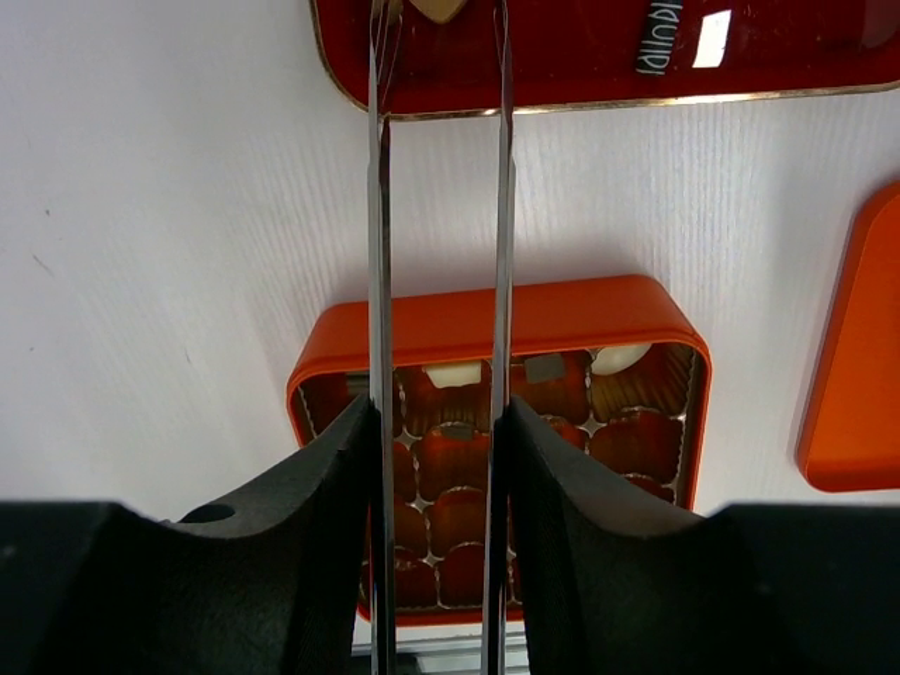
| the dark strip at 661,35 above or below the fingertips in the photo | Above. |
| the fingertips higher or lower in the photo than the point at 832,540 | Higher. |
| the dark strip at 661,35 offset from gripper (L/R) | Right: 8cm. |
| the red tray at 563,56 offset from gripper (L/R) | Right: 5cm. |
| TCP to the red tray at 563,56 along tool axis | 14cm. |
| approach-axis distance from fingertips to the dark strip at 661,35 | 14cm. |
